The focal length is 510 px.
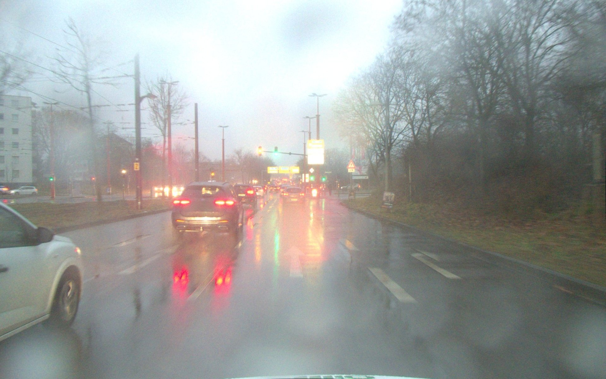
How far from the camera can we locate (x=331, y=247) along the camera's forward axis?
214 feet

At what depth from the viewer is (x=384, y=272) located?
9.64 metres

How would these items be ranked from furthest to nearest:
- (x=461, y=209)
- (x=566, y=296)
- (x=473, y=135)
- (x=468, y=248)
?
(x=473, y=135) → (x=461, y=209) → (x=468, y=248) → (x=566, y=296)

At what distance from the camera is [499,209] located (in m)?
19.4

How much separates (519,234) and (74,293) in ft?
41.9

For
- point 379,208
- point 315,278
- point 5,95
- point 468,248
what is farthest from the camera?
point 315,278

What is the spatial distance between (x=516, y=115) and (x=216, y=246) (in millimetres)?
19391

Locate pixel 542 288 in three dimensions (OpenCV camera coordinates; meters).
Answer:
(3.73, 1.55, 8.09)

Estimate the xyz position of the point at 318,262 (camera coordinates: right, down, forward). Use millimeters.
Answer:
(1334, 9270, 65075)

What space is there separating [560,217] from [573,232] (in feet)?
9.43

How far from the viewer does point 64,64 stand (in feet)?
70.9

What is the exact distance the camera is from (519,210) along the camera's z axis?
56.2 feet

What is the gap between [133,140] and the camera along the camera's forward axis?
28.3 meters

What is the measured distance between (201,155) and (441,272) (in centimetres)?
703

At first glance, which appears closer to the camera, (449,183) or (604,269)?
(604,269)

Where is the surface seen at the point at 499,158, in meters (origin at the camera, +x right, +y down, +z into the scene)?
(10.00, -1.37, 26.60)

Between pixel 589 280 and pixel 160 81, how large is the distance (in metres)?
29.7

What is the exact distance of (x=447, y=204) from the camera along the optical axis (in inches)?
1076

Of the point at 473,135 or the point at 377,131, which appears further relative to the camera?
the point at 377,131

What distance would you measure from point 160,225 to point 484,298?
878cm

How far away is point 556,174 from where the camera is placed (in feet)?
64.5

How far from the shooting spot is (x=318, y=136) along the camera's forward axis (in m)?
65.2
